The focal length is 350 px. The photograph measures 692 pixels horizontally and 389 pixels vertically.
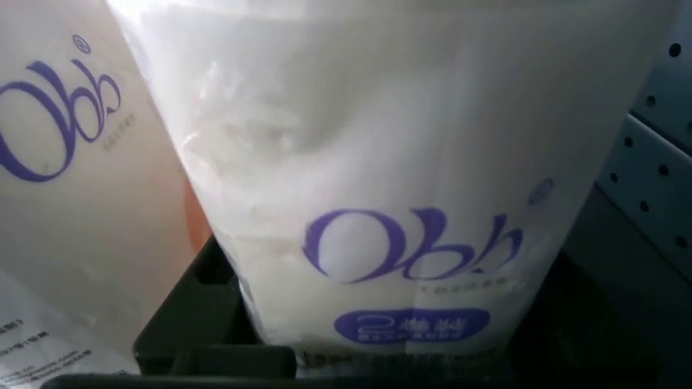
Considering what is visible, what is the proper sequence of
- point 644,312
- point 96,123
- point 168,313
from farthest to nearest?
1. point 644,312
2. point 96,123
3. point 168,313

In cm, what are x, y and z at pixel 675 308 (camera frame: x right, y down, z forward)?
(15.3, 5.3, 16.3)

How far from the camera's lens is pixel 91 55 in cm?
10.3

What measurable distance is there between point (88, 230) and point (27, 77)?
40 mm

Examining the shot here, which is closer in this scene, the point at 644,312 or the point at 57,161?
the point at 57,161

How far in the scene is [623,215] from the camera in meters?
0.201

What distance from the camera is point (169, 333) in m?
0.071

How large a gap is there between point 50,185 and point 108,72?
0.042m

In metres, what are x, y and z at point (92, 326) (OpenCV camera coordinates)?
(-0.071, 0.038, 0.100)

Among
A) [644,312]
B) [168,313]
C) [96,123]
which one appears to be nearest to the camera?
[168,313]

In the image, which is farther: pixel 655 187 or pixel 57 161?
pixel 655 187

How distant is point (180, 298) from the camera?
0.259 feet

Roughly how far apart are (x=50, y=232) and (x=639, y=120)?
251 millimetres

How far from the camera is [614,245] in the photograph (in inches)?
7.48

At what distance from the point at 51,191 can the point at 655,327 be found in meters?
0.234

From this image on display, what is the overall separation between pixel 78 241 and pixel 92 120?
33 mm

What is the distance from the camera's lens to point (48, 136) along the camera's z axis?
8.4 cm

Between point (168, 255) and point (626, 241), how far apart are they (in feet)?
0.737

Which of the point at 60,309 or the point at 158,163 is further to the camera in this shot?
the point at 158,163

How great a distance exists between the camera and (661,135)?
0.567 ft

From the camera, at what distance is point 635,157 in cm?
18.9

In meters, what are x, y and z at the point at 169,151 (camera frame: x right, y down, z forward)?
(-0.063, -0.015, 0.128)

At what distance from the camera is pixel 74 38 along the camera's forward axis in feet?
0.321
